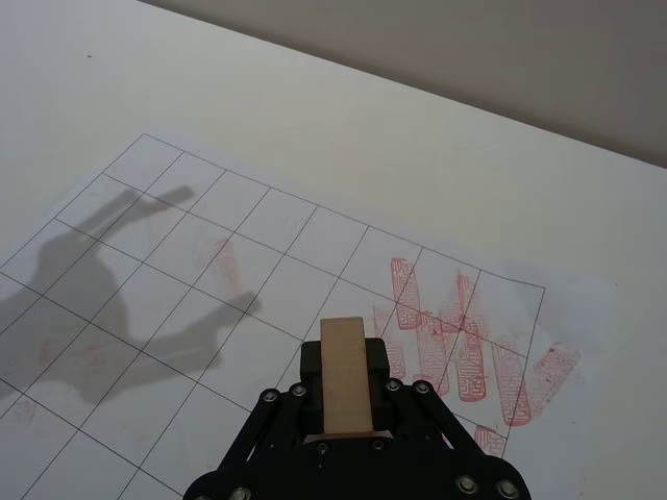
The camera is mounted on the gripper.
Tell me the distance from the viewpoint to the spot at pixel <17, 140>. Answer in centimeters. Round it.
~25 centimeters
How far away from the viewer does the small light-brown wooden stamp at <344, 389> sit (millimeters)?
~153 millimeters
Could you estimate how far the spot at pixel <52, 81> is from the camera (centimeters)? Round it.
~27 centimeters
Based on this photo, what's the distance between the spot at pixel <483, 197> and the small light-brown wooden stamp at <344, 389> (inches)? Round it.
~5 inches
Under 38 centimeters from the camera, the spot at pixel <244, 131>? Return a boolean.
true
